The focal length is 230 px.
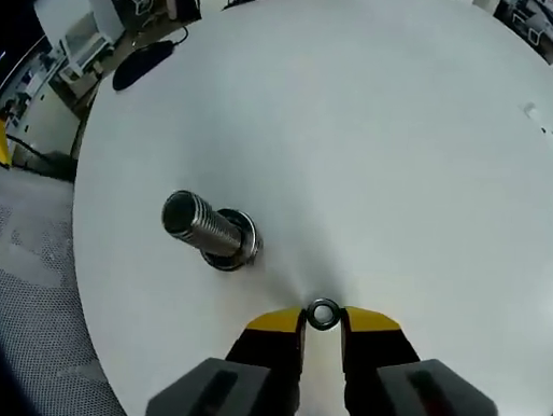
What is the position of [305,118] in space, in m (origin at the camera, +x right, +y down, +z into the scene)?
(0.021, -0.072, 0.171)

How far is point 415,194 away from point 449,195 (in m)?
0.029

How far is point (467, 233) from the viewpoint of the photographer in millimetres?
118

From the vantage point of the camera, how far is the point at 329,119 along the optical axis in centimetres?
16.6

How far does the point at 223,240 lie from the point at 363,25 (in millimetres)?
326

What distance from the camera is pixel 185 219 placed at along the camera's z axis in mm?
78

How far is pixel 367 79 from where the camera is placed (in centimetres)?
17.9

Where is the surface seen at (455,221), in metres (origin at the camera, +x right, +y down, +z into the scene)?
(0.124, 0.009, 0.122)

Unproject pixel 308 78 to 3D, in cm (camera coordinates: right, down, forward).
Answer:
(2.6, -12.3, 18.8)

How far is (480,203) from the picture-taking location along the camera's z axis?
0.401ft

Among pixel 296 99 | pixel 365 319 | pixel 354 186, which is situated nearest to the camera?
pixel 365 319

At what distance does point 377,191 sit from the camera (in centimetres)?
14.0

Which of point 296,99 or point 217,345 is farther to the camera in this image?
point 296,99

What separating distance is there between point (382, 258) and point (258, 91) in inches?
6.86

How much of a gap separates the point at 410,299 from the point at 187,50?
1.271ft

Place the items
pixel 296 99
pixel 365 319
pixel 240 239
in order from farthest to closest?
pixel 296 99, pixel 240 239, pixel 365 319

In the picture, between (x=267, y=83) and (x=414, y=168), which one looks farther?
(x=267, y=83)

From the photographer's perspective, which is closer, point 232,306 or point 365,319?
point 365,319

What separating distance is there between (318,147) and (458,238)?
0.398 ft

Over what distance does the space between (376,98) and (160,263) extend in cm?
21.9

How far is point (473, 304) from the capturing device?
10.0 centimetres

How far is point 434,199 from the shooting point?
131 mm

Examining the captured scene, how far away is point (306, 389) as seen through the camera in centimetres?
10.5
